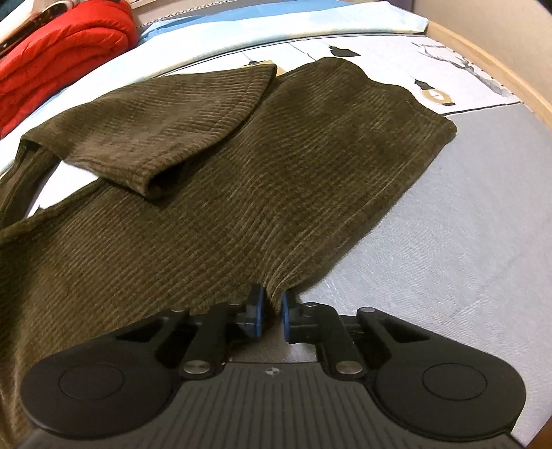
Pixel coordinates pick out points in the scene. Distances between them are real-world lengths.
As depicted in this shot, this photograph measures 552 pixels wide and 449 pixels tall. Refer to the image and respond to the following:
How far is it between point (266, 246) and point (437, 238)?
13.1cm

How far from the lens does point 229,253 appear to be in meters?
0.154

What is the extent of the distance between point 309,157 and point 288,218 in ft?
0.204

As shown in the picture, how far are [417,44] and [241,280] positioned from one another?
63.8cm

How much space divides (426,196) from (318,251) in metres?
0.117

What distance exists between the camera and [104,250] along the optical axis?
16.1cm

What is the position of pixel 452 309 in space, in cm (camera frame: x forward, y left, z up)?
(14.1, -12.2, -5.3)

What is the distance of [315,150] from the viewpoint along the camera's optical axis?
199 millimetres

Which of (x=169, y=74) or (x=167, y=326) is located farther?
(x=169, y=74)

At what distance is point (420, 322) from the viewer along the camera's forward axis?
0.140 meters

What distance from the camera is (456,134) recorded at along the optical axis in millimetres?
235

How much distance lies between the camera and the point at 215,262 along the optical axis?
0.497 feet

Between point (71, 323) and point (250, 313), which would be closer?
point (250, 313)

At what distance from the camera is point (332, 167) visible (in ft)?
0.599

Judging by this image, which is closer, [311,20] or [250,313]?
[250,313]

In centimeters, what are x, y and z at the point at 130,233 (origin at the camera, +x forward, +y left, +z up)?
(16.6, 10.4, -0.1)

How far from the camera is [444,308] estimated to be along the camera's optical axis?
0.142m
